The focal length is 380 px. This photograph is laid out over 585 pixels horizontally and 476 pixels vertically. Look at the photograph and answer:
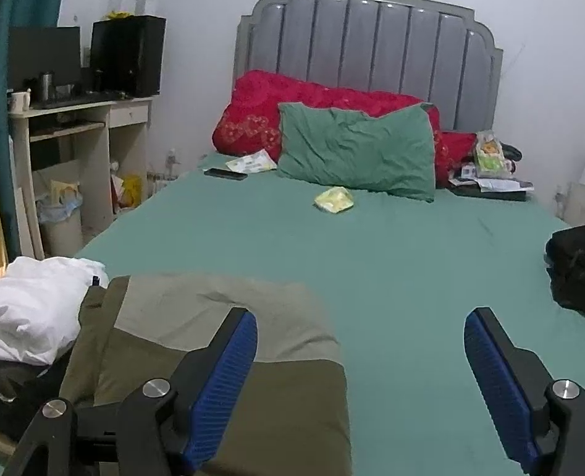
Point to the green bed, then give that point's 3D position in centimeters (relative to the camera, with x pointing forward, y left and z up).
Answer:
(415, 266), at (82.6, -27.3, -6.5)

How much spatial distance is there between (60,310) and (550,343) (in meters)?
0.753

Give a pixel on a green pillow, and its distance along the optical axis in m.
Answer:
(359,151), 1.322 m

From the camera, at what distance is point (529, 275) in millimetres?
785

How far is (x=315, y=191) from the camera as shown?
4.250 feet

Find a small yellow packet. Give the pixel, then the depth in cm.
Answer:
(335, 201), 113.1 cm

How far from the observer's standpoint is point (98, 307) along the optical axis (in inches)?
16.81

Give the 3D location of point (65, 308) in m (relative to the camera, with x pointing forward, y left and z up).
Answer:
(0.404, 0.282, -0.088)

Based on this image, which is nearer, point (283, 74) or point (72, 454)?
point (72, 454)

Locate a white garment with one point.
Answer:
(26, 303)

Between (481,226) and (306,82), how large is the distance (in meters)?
1.214

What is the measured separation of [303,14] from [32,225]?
1.590m

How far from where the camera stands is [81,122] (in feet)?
4.956

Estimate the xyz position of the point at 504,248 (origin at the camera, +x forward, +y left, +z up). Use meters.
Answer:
(0.935, -0.576, -0.036)

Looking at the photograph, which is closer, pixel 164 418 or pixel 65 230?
pixel 164 418

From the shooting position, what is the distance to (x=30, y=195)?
49.62 inches

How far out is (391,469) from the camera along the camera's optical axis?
0.358m

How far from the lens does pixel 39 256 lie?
1359mm

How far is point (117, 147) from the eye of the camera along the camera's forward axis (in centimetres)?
186.7

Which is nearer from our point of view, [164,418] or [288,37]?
[164,418]

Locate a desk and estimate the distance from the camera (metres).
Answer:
(75,142), 1.648 metres

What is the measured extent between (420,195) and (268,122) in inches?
26.90
